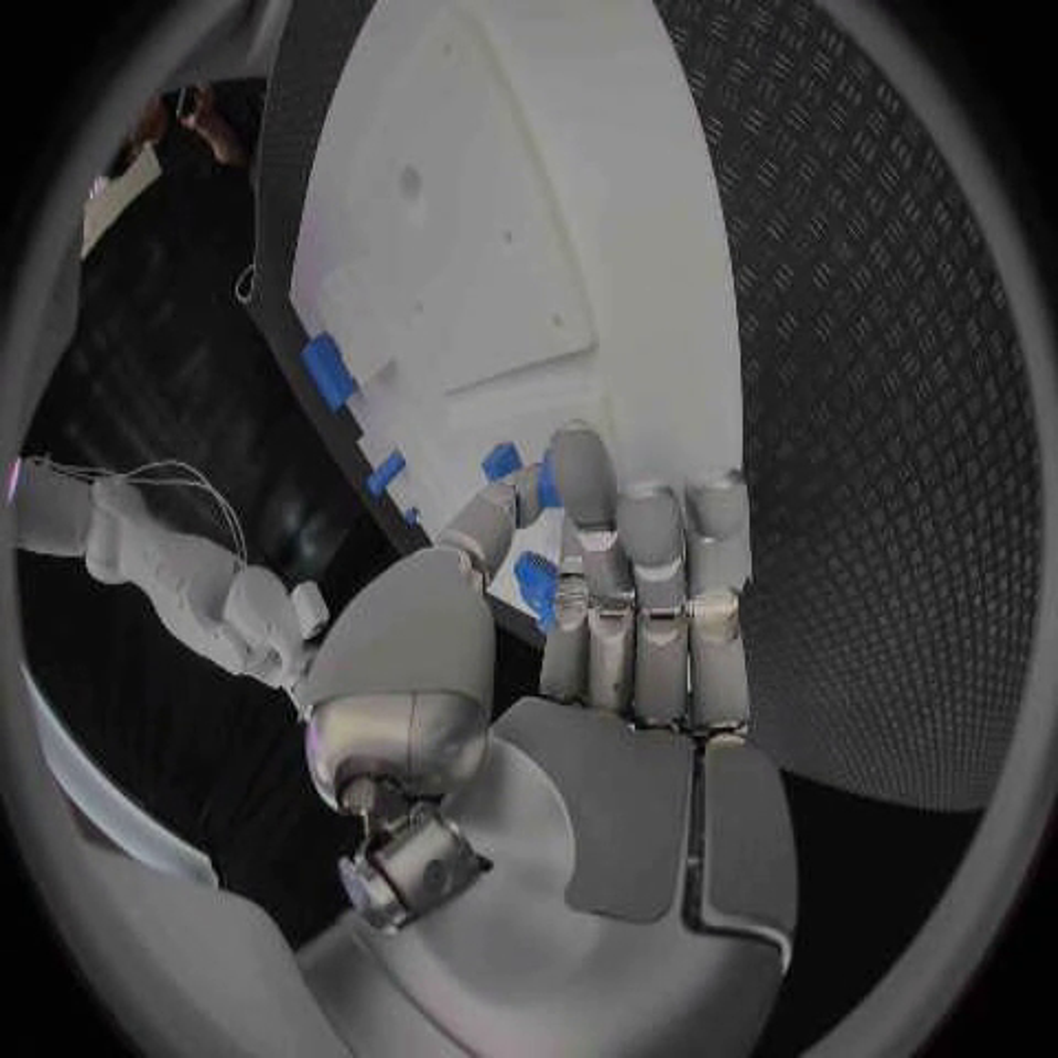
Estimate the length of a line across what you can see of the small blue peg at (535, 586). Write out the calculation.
Physical span ~ 5.0 cm
Endpoints: (535, 552), (535, 618)
Span in the image = 618 - 552 = 66 px
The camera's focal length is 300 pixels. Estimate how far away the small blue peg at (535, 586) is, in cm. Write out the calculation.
Distance from the camera = focal length * physical span / span in the image = 300 * 5.0 / 66 = 22.7 cm
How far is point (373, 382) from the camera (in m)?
0.233
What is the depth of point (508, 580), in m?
0.316
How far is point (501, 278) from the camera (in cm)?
10.0
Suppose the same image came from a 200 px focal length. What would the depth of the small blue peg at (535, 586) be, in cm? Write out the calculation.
Distance from the camera = focal length * physical span / span in the image = 200 * 5.0 / 66 = 15.2 cm
